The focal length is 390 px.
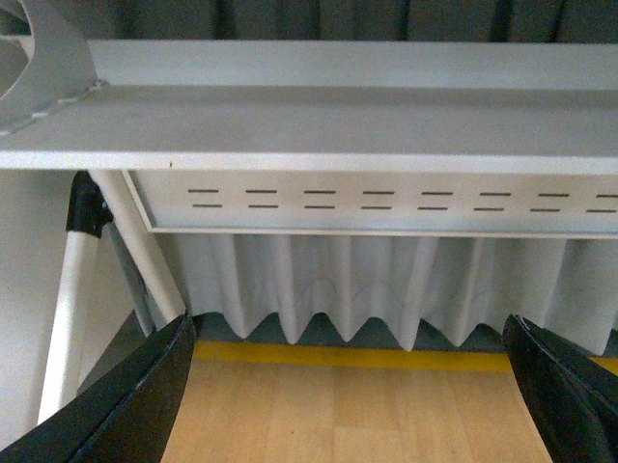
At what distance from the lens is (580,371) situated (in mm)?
75

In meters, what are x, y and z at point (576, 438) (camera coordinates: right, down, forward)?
(0.053, 0.040, 0.075)

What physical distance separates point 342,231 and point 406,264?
0.149 m

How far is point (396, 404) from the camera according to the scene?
0.726 metres

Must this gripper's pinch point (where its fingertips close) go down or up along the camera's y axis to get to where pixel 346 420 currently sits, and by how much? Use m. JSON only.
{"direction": "down", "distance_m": 0.312}

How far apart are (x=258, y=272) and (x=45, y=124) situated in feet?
1.461

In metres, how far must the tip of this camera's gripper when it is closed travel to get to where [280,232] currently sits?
0.516

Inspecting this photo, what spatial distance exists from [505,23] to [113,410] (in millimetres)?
660

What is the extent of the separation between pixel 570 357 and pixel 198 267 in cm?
72.5

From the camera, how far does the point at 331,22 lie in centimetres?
52.5

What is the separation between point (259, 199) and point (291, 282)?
7.74 inches

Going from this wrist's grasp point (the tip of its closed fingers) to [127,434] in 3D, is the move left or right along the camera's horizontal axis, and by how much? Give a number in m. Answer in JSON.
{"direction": "left", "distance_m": 0.042}

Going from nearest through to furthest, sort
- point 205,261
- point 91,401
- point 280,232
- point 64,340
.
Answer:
point 91,401, point 64,340, point 280,232, point 205,261

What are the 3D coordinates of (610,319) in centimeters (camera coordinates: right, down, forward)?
(49.0, 13.4, 61.9)

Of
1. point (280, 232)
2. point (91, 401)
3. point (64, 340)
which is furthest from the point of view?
point (280, 232)

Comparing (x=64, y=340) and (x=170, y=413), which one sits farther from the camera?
(x=64, y=340)

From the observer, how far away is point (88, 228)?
20.85 inches

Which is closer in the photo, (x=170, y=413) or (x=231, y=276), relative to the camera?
(x=170, y=413)

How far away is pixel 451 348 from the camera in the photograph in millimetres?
833

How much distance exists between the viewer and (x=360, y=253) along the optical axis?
674 mm

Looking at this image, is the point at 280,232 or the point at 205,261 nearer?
the point at 280,232

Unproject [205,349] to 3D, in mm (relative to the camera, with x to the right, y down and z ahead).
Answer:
(-225, 245, 838)

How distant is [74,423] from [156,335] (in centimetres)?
2.7

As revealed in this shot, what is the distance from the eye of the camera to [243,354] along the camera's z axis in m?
0.829

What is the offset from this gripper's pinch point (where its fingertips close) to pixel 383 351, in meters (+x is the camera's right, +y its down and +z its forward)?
(0.155, 0.228, 0.738)

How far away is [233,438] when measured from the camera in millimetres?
664

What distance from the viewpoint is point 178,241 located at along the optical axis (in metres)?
0.722
